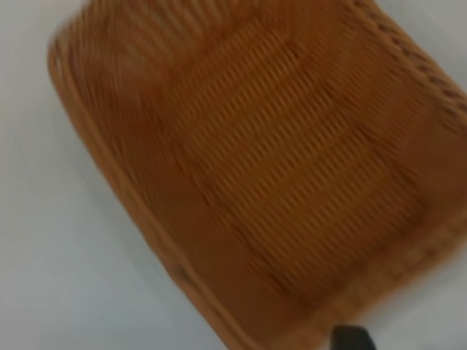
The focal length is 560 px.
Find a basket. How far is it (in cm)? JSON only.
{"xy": [283, 175], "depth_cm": 43.1}
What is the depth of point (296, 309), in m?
0.398
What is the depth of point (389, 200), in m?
0.405
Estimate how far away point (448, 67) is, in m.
0.424
